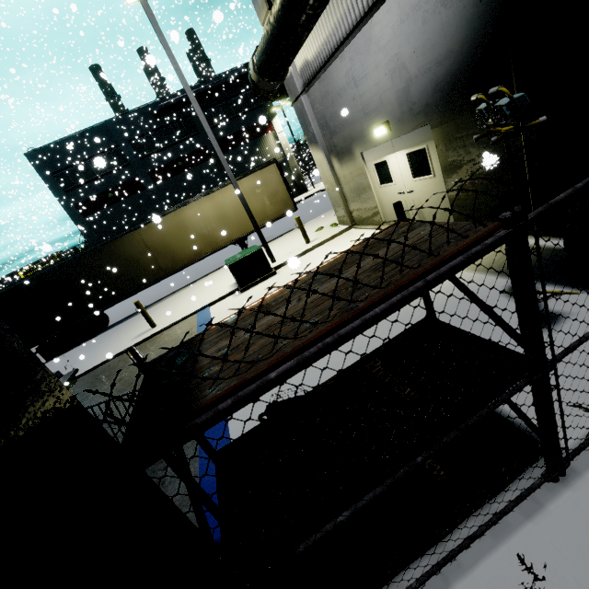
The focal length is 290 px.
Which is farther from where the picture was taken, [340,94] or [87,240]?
[87,240]

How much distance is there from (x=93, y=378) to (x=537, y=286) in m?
11.4

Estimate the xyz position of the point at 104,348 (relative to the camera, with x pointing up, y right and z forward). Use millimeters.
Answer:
(-2135, -7537, 11680)

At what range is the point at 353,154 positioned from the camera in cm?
960

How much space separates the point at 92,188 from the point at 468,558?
38.2 meters

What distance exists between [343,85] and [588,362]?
8.67 m

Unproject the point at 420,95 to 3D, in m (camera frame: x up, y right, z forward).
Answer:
(4.31, 2.72, 6.37)

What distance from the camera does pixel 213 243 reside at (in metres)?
15.2

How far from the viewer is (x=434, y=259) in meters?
1.73

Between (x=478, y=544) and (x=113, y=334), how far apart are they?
14521 millimetres

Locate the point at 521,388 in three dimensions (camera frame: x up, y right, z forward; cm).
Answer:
(-60, 145, 189)

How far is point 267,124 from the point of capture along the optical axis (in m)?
31.7

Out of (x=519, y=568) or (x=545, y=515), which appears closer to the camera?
(x=519, y=568)

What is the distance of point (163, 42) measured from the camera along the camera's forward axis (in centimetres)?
919

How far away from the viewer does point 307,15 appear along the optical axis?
626 centimetres

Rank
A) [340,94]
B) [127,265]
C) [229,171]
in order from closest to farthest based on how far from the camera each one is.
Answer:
[340,94] < [229,171] < [127,265]

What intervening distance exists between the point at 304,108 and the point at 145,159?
27.5 meters

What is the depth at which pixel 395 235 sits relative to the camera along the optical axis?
2.41 m

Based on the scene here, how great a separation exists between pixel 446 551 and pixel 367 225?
1024 cm

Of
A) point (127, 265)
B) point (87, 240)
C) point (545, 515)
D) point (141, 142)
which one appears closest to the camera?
point (545, 515)

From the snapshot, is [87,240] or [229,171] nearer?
[229,171]

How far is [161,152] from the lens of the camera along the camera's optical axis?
31.6 meters

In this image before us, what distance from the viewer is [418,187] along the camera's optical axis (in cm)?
792
